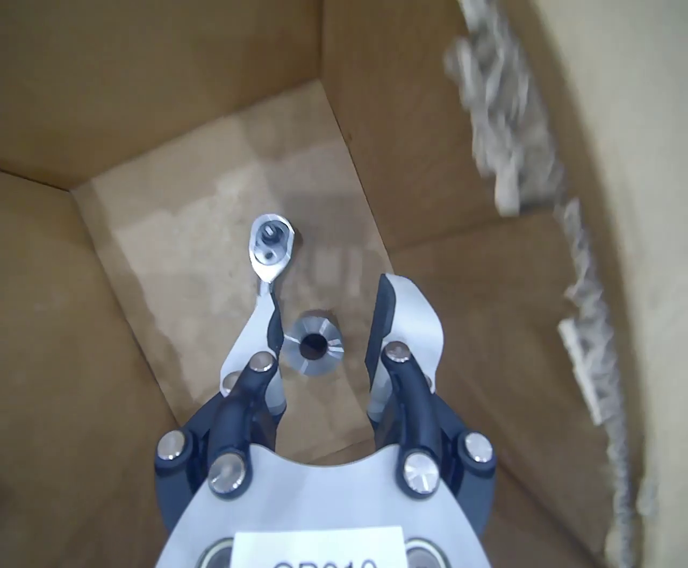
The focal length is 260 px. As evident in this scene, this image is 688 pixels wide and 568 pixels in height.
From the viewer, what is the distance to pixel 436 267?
0.138 metres

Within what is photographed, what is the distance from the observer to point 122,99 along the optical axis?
13.7cm

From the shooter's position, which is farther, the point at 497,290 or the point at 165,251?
the point at 165,251

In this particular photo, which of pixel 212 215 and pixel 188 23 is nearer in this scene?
pixel 188 23

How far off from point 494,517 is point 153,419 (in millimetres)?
229

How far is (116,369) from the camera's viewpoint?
17.5 cm

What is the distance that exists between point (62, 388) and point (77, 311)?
0.051 m

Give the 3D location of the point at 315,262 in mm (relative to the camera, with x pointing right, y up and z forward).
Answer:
(-17, 18, 209)

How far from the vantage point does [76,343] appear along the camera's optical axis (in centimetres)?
15.3

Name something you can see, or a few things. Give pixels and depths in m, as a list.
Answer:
- ratchet wrench [273, 248]: 0.184 m
- small round metal socket [313, 348]: 0.197 m
- box floor [177, 227]: 0.200 m

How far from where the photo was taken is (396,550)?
47 mm

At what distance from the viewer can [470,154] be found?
0.259 feet

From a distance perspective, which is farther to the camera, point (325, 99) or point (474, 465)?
point (325, 99)

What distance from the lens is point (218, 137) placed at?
19.5cm

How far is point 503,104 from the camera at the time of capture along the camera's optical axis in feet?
0.198

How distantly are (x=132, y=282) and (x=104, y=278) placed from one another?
0.063ft

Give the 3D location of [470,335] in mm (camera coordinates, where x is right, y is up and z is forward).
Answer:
(67, -25, 130)

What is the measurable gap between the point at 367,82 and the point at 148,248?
19.3 centimetres
